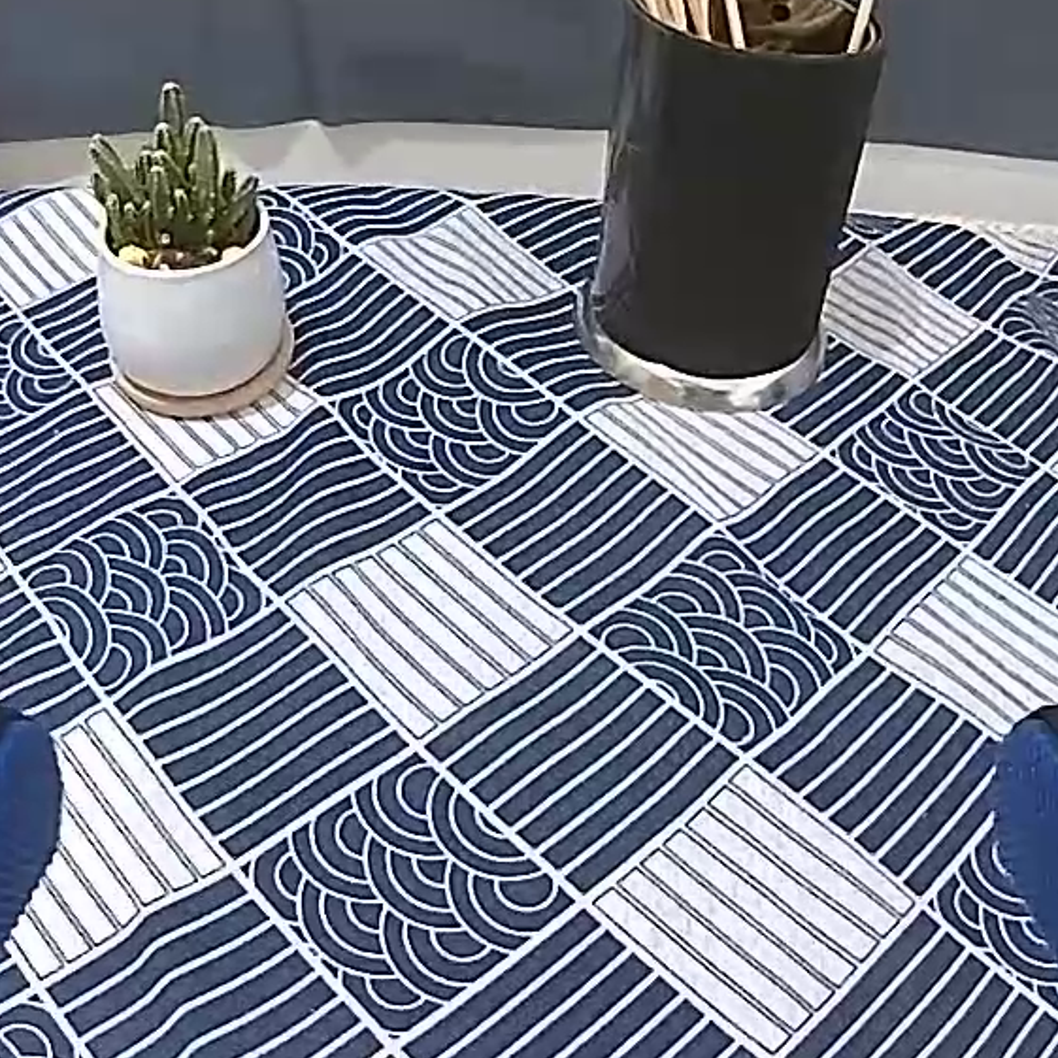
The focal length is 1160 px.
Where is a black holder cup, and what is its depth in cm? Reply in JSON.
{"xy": [728, 148], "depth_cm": 43.0}
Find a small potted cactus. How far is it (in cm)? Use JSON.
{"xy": [183, 266], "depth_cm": 44.4}
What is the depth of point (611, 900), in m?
0.33
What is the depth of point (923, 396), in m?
0.51
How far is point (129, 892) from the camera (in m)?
0.31
